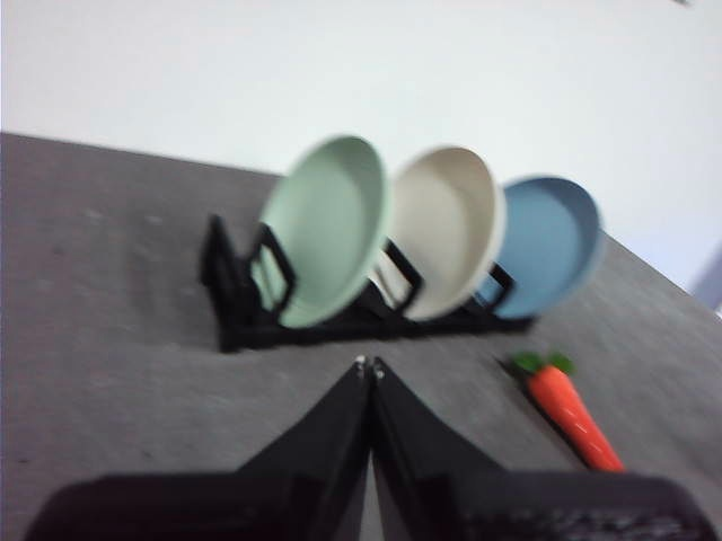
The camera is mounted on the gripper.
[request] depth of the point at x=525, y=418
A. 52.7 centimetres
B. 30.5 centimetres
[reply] A
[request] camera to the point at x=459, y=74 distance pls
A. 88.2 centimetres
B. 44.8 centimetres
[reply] A
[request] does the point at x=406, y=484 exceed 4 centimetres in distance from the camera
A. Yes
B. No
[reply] A
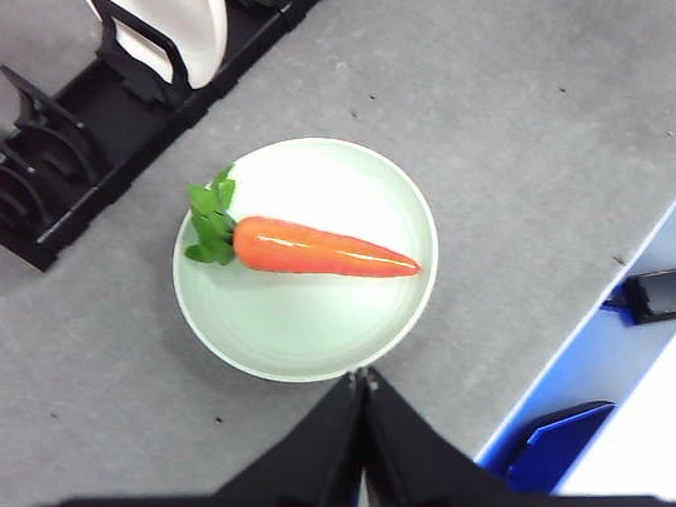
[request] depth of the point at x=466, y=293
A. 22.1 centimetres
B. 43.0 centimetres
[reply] B
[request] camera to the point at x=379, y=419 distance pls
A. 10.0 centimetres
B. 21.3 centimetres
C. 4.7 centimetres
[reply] A
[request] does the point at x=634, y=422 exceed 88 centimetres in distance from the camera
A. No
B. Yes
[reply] A
